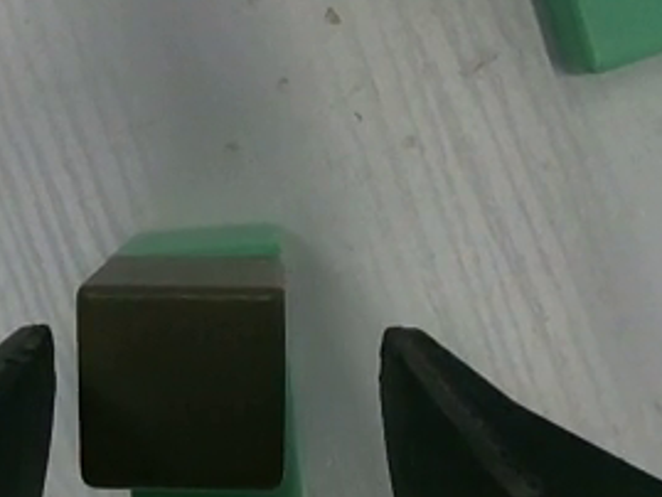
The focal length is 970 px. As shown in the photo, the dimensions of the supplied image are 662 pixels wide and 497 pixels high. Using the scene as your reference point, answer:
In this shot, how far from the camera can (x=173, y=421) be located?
133mm

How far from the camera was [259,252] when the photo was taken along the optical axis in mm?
164

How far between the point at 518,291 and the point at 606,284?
17 millimetres

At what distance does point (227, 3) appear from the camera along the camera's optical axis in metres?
0.183

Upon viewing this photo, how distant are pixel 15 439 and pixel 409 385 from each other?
5.0 cm

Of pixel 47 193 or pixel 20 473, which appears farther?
pixel 47 193

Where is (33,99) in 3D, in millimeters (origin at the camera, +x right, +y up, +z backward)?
(-58, 29, -182)

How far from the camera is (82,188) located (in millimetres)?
185

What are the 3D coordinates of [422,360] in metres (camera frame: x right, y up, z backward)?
(0.011, -0.014, -0.127)

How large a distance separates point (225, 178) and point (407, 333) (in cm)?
6.0

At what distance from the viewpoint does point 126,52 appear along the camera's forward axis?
0.183m

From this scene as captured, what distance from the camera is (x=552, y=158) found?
0.190 meters

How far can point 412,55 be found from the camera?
0.186 m

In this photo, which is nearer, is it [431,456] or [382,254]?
[431,456]

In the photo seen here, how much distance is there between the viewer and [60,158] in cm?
18.4

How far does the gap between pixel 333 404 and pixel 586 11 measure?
88 mm

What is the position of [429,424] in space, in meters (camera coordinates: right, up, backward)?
(0.011, -0.020, -0.115)

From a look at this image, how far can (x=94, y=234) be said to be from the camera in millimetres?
187

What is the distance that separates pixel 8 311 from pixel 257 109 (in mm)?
63

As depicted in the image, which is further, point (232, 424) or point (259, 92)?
point (259, 92)

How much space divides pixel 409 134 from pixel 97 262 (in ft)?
0.215
